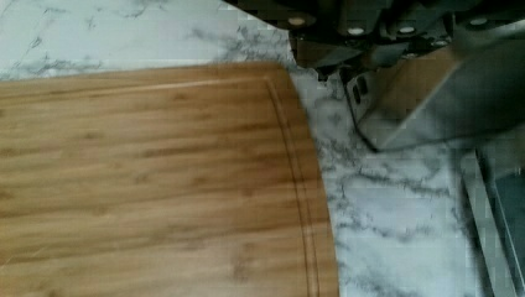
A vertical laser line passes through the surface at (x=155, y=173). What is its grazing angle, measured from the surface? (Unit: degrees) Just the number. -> 89
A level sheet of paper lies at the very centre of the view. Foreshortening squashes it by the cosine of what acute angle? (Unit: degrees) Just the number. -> 20
